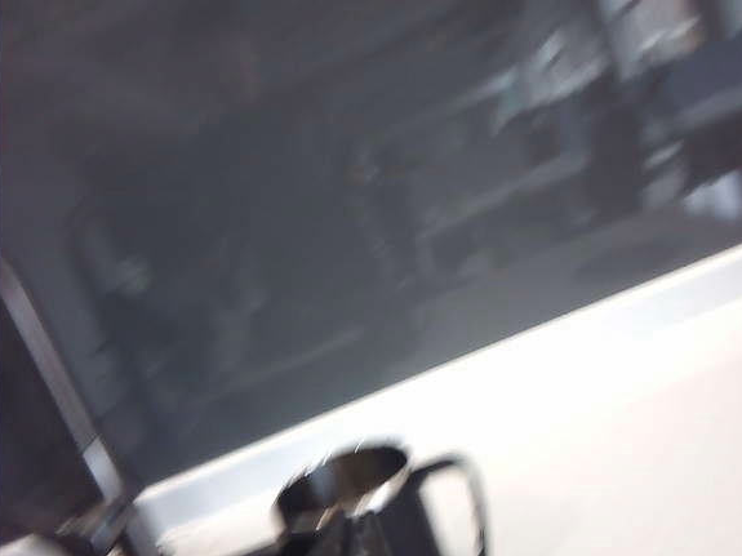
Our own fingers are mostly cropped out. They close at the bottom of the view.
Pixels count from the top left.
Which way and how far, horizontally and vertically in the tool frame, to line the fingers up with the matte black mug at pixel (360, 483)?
28 mm left, 211 mm down
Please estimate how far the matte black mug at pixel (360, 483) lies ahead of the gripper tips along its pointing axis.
roughly 199 mm
